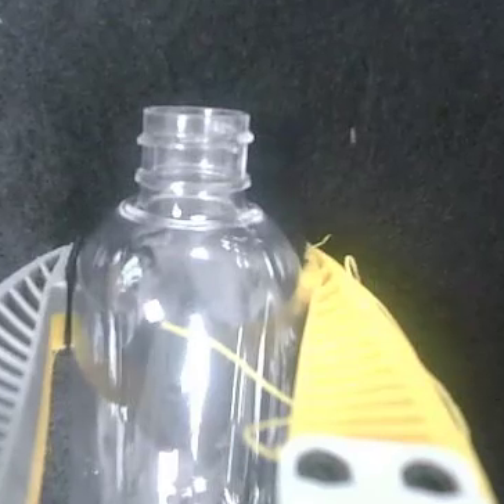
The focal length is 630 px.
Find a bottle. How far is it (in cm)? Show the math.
Position in the image: (183, 294)
Opposite edges: (71, 312), (294, 314)
Apparent span = sqrt((294 - 71)**2 + (314 - 312)**2) = 223 px
Actual span ~ 4.0 cm
Depth = focal length * actual span / apparent span = 630 * 4.0 / 223 = 11.3 cm
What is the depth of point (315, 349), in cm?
10.4
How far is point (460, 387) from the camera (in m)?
0.139
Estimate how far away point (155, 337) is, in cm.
10.6
